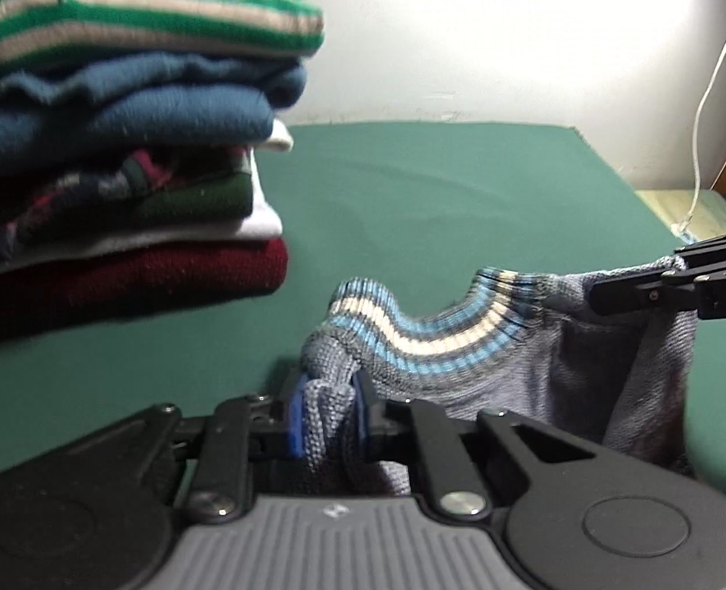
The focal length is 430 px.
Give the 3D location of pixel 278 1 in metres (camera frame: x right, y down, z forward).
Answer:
(-0.039, -0.140, 0.167)

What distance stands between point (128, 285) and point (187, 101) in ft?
0.356

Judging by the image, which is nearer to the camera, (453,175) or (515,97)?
(453,175)

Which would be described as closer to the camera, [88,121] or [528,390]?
[88,121]

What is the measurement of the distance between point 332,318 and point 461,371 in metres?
0.064

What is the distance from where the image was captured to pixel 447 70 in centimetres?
45.6

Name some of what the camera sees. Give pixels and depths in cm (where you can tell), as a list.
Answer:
- grey knit sweater (528, 370): 20.6 cm
- white cable (711, 85)

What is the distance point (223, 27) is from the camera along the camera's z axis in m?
0.157

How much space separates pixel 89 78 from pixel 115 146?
0.036 meters

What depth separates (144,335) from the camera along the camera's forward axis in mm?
231

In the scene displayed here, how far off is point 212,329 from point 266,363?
0.040 meters

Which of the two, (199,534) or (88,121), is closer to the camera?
(199,534)

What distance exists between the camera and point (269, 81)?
0.642ft

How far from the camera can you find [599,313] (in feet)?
0.674

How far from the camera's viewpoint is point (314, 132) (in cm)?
42.4

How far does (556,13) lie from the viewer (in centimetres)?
43.5

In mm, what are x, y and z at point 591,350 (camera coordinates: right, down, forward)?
(124, 31, 208)

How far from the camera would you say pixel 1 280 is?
179 millimetres
